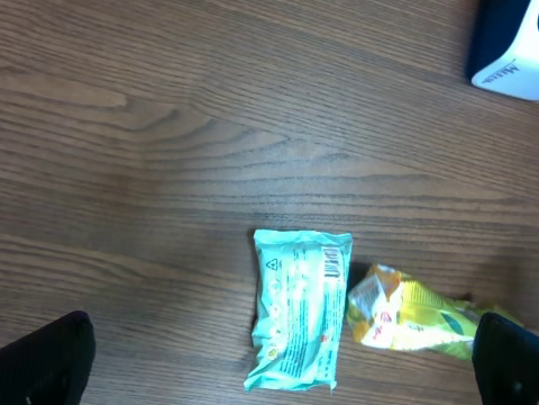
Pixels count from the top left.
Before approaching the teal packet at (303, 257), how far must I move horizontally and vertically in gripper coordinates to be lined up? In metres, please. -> 0.019 m to the right, 0.093 m down.
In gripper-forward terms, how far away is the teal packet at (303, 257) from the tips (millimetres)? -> Around 171 mm.
